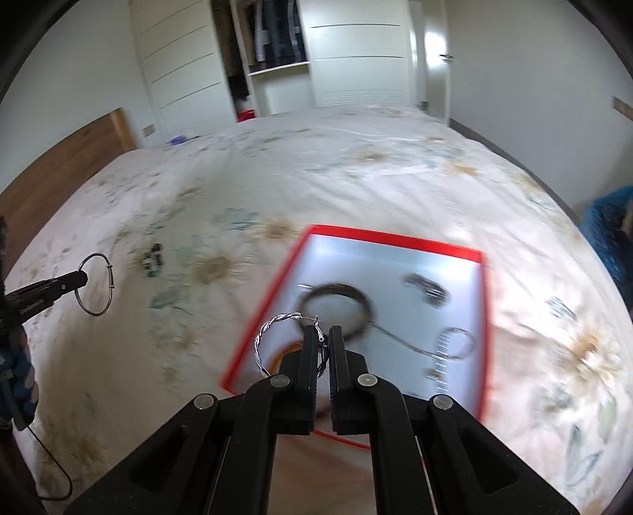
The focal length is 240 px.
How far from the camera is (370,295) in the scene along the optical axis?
25.5 cm

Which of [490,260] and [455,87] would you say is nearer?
[490,260]

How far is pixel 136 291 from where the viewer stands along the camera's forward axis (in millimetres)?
321

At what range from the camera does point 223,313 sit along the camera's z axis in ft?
0.874

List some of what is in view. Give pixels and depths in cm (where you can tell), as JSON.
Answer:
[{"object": "wooden headboard", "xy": [59, 166]}, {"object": "white wardrobe", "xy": [355, 58]}, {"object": "twisted silver hoop earring", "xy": [262, 336]}, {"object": "beaded bracelet", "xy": [152, 259]}, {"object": "dark bangle", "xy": [335, 295]}, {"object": "bed", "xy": [355, 166], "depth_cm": 43.5}]

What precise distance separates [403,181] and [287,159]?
11.24 inches

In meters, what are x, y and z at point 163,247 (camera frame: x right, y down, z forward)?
(-0.285, -0.042, 0.373)

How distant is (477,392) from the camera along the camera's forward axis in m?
0.152

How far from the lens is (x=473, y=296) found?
0.222 metres

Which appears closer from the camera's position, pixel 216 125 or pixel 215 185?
pixel 215 185

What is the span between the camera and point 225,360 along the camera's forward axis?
0.735ft

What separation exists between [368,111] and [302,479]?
114.6 cm

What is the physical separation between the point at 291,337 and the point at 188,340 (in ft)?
0.415

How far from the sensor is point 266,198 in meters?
0.402

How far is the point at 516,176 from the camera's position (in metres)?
0.345

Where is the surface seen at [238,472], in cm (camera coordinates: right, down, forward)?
(-1.8, 4.3, 3.7)

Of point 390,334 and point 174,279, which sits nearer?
point 390,334

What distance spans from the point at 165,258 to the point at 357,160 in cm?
40.4
